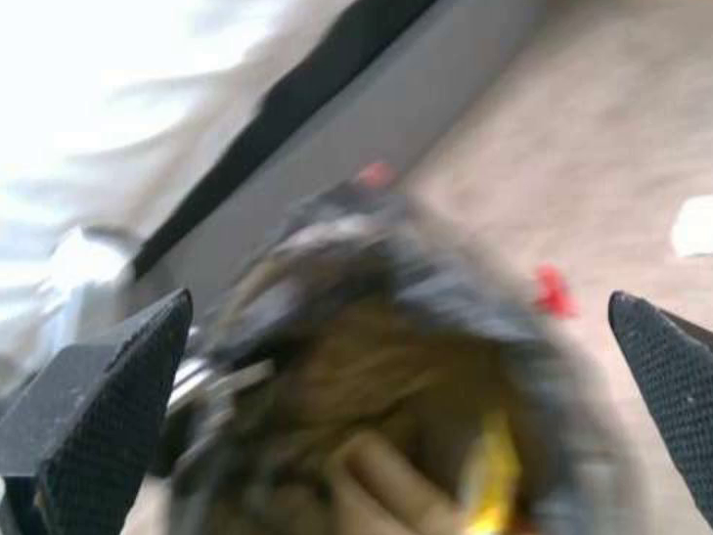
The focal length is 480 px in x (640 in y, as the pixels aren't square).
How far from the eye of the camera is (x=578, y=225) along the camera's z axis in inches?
28.58

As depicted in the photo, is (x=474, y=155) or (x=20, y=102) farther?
(x=474, y=155)

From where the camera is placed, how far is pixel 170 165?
25.56 inches

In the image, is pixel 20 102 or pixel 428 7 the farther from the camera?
pixel 428 7

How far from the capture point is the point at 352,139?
823 mm

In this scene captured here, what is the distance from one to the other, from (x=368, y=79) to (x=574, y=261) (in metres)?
0.386

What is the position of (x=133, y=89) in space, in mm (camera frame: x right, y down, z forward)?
(-265, -158, 573)

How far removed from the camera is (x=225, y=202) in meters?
0.768

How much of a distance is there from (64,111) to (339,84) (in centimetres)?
39.1

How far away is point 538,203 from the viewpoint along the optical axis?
0.782 metres

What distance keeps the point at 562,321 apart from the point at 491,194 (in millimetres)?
244

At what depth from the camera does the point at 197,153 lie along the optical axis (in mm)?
667

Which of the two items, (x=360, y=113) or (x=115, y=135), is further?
(x=360, y=113)

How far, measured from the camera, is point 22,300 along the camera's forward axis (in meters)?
0.596

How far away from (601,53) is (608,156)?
8.07 inches

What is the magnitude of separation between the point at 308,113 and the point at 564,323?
45.3cm

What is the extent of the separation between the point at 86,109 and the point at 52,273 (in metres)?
0.168

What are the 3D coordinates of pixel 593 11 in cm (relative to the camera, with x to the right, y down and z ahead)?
(46.4, -37.6, 94.0)

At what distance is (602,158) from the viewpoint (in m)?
0.766

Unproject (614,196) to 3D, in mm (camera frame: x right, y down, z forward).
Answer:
(392, -81, 720)

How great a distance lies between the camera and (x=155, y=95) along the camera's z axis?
589 millimetres
